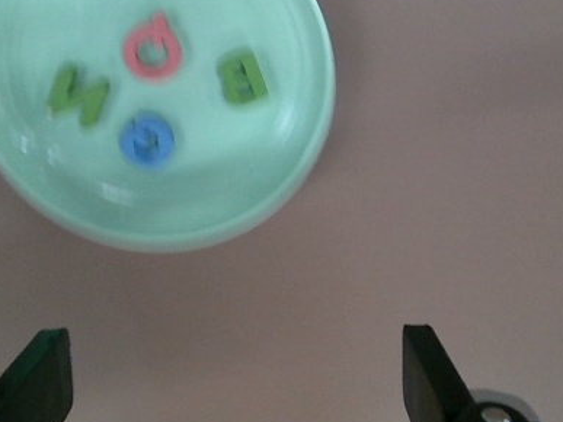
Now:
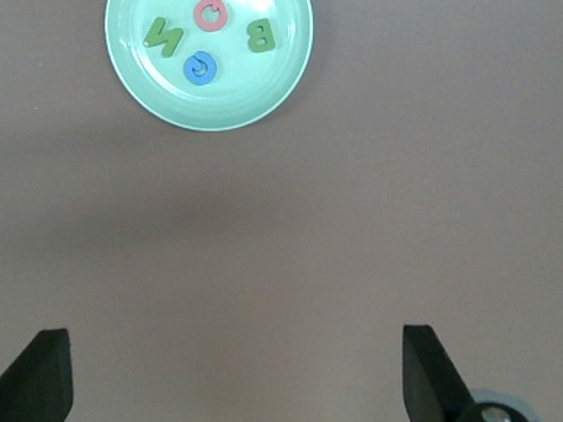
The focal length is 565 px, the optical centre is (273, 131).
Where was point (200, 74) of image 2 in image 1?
[147, 152]
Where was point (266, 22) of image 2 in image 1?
[248, 53]
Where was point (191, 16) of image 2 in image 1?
[119, 57]
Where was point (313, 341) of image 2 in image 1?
out of view
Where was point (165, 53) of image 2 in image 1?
[83, 121]
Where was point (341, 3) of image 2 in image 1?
[375, 10]
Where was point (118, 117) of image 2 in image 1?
[26, 223]
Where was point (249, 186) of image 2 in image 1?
[247, 303]
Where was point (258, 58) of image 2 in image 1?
[241, 116]
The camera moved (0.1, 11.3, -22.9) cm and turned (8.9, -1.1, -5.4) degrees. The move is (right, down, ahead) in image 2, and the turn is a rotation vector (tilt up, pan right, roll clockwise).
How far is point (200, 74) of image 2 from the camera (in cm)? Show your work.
Same point in image 1: (147, 152)
Lens distortion: small
Without the rotation = (147, 152) rotated by (-8.9, 1.1, 5.4) degrees = (151, 229)
Disparity in y = 229 - 74 = 155 px
Pixels from centre = 229 - 131 = 98 px
Depth = (focal length * move down - pixels from centre * move ahead) / disparity = (565 * 11.3 - 98 * (-22.9)) / 155 = (6384.5 - (-2244.2)) / 155 = 8628.7 / 155 = 55.7 cm
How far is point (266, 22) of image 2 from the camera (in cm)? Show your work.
Same point in image 1: (248, 53)
Lens distortion: small
Without the rotation = (248, 53) rotated by (-8.9, 1.1, 5.4) degrees = (262, 140)
Disparity in y = 140 - 22 = 118 px
Pixels from centre = 140 - 131 = 9 px
Depth = (focal length * move down - pixels from centre * move ahead) / disparity = (565 * 11.3 - 9 * (-22.9)) / 118 = (6384.5 - (-206.1)) / 118 = 6590.6 / 118 = 55.9 cm
